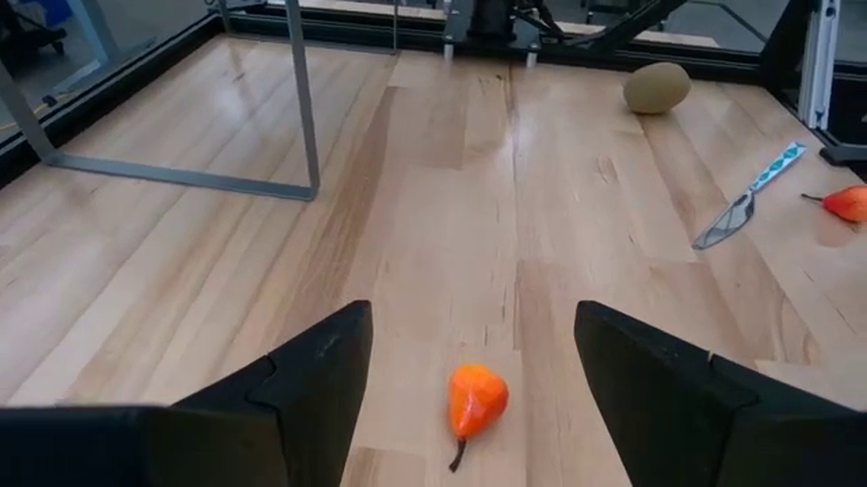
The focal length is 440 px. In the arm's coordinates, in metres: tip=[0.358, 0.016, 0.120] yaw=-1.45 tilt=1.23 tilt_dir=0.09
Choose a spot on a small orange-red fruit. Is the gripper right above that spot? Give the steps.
Small orange-red fruit: at (474, 401)
Going straight down, the gripper lands: below the image
Error right in the image ≈ 0.014 m
Error up in the image ≈ 0.041 m
Image right, in the arm's axes = (cos(yaw), sin(yaw)) = (cos(-1.45), sin(-1.45)) = (0.121, -0.993)
Image up, in the arm's axes = (-sin(yaw), cos(yaw)) = (0.993, 0.121)
Move = error right × image right + error up × image up = 0.014 × (0.121, -0.993) + 0.041 × (0.993, 0.121) = (0.042, -0.009) m
Target = tip + move = (0.358, 0.016) + (0.042, -0.009) = (0.400, 0.007) m
Distance to move = √(0.042² + (-0.009)²) = 0.043 m
Lined up (within 0.02 m)? 0.043 ≥ 0.02, so no
